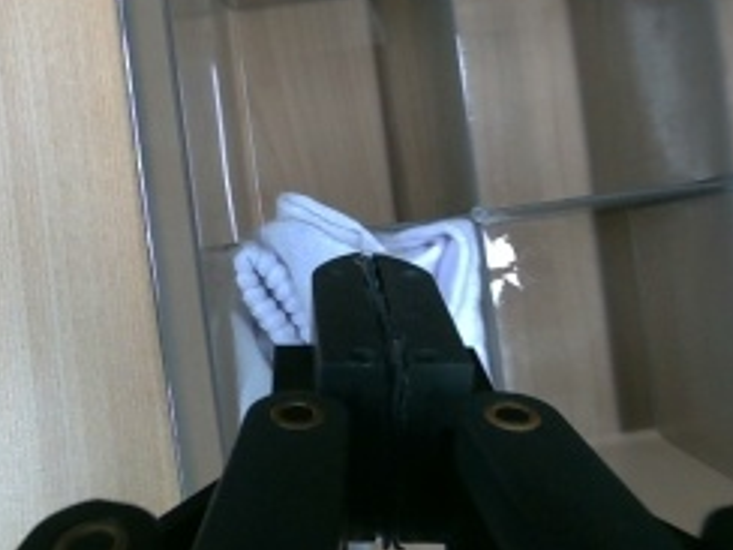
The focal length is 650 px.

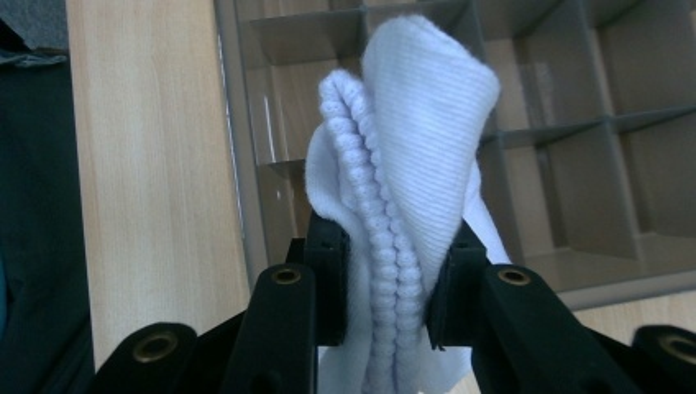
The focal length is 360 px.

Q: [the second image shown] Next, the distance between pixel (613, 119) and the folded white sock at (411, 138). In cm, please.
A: About 16.5 cm, straight-line.
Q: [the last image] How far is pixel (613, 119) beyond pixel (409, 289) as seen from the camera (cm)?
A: It's 9.9 cm deeper.
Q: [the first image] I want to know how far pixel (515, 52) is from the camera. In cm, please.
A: It's about 19.7 cm away.
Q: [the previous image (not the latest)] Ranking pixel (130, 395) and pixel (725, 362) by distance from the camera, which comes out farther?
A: I'd go with pixel (130, 395).
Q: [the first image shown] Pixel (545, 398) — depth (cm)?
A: Roughly 20.0 cm.
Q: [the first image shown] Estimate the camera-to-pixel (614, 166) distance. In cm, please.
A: 20.1 cm.
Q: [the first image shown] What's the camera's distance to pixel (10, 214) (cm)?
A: About 18.7 cm from the camera.
